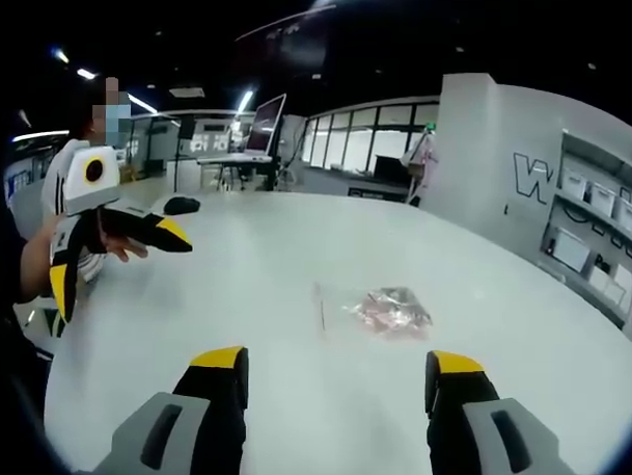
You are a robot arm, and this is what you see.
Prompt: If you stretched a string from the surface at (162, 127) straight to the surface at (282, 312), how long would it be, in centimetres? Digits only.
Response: 579.6

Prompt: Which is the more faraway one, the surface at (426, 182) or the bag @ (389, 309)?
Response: surface at (426, 182)

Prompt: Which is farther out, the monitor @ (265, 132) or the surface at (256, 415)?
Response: monitor @ (265, 132)

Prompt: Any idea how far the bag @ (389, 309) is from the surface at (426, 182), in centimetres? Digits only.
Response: 277.0

